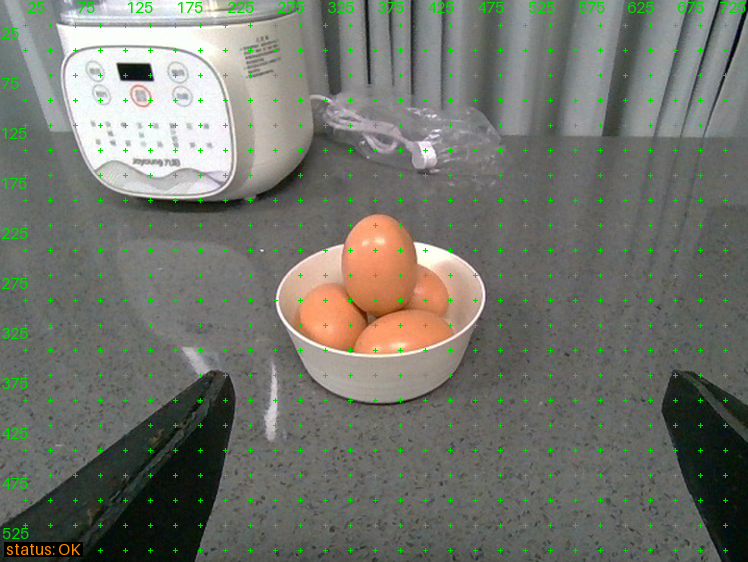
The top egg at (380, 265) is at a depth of 28 cm.
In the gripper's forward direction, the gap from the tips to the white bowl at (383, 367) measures 13 cm.
